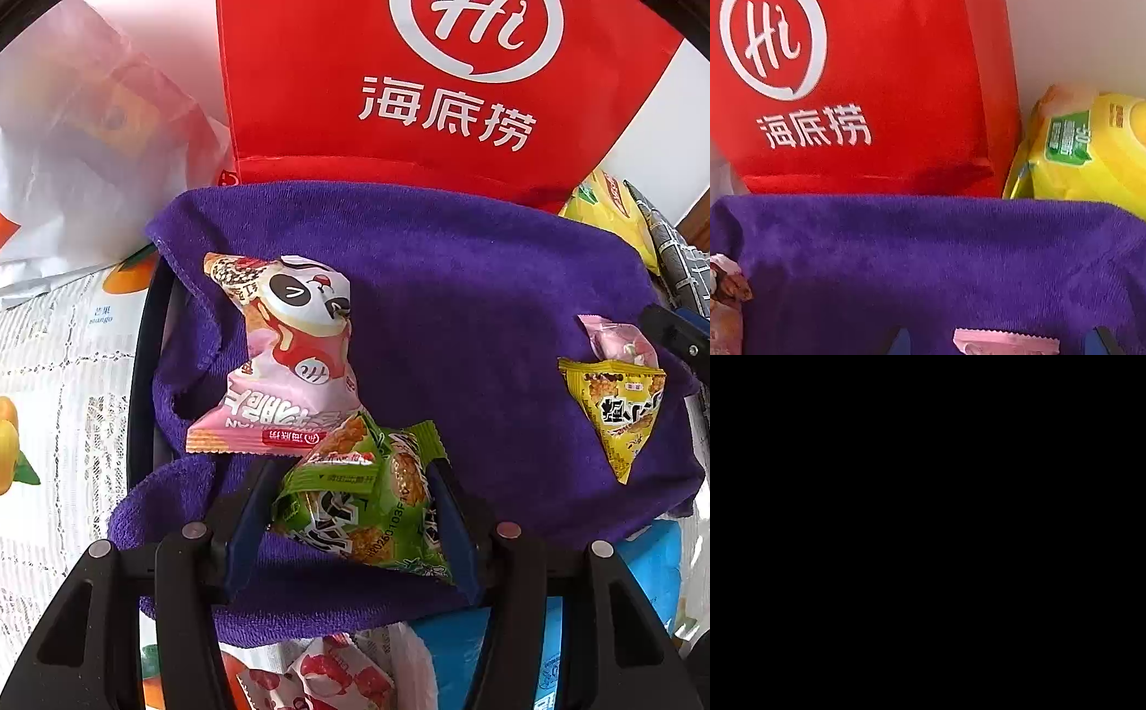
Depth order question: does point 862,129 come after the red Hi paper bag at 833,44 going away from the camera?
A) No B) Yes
B
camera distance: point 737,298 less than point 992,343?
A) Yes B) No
B
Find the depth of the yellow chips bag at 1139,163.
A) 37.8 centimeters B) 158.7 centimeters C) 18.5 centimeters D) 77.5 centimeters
C
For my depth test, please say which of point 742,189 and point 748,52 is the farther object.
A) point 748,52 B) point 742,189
B
